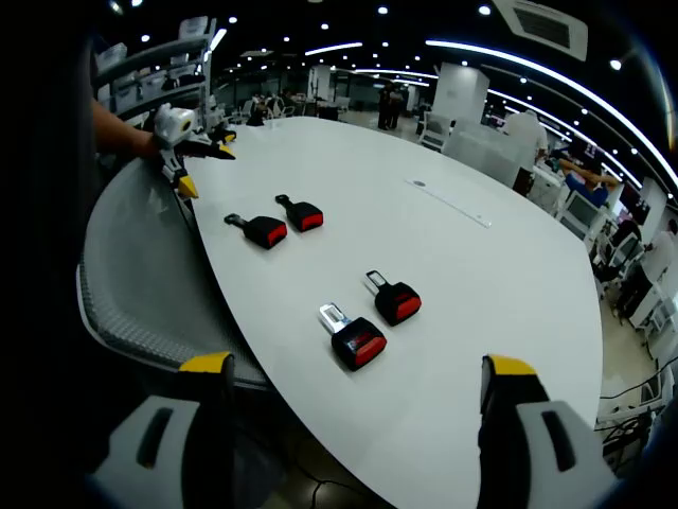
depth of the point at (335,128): 1258 millimetres
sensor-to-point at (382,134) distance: 1306 millimetres
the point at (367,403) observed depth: 204 millimetres
